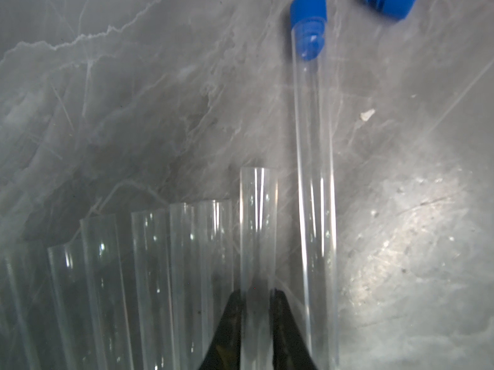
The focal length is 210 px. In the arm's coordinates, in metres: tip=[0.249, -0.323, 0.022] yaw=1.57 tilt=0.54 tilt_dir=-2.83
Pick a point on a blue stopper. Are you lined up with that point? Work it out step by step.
Blue stopper: pixel (308, 24)
Spot straight below the gripper: (267, 292)
Gap right in the image ~ 0.020 m
Gap up in the image ~ 0.115 m
Image right, in the arm's axes = (cos(yaw), sin(yaw)) = (cos(1.57), sin(1.57)) = (0.001, 1.000)
Image up, in the arm's axes = (-sin(yaw), cos(yaw)) = (-1.000, 0.001)
Move = gap right * image right + gap up * image up = 0.020 * (0.001, 1.000) + 0.115 * (-1.000, 0.001) = (-0.115, 0.020) m
New position = tip + move = (0.249, -0.323) + (-0.115, 0.020) = (0.134, -0.303) m
Distance to move = sqrt((-0.115)**2 + 0.020**2) = 0.117 m
Lined up (within 0.02 m)? 0.117 >= 0.02, so no
